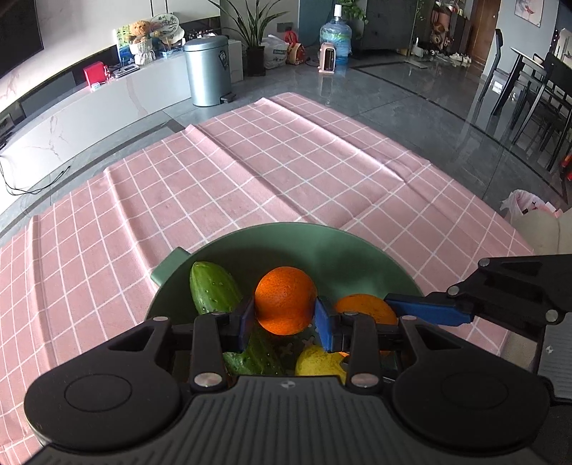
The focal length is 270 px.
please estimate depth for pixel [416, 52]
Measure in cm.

260.2 cm

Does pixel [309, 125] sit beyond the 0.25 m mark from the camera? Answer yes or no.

yes

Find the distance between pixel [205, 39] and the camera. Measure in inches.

42.9 in

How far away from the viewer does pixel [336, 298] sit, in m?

0.233 m

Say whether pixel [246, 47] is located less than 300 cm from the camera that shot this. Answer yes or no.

yes

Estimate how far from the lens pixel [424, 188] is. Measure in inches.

14.0 in

